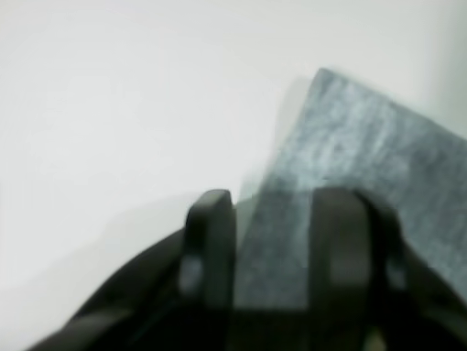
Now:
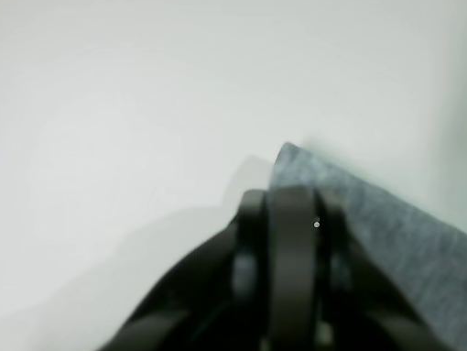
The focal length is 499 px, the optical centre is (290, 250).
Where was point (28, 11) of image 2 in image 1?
out of view
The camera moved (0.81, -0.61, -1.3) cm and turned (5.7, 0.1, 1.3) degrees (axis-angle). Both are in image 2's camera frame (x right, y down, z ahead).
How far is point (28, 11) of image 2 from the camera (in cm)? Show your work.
Match in image 1: out of view, so can't triangulate
Depth ≈ 14.2 cm
